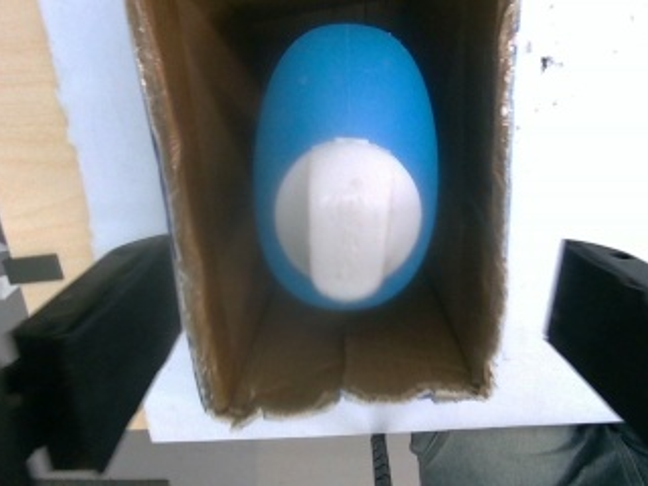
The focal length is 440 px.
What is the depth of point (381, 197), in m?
0.09
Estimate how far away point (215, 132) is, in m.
0.17
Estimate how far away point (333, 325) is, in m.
0.19
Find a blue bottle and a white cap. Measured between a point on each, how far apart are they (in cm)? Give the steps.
Blue bottle: at (349, 112), depth ≈ 10.2 cm
White cap: at (349, 223), depth ≈ 9.0 cm
Difference across the image ≈ 2.6 cm
Depth difference = 10.2 − 9.0 = 1.2 cm
Distance = √(difference across the image² + depth difference²) = √(2.6² + 1.2²) = 2.9 cm
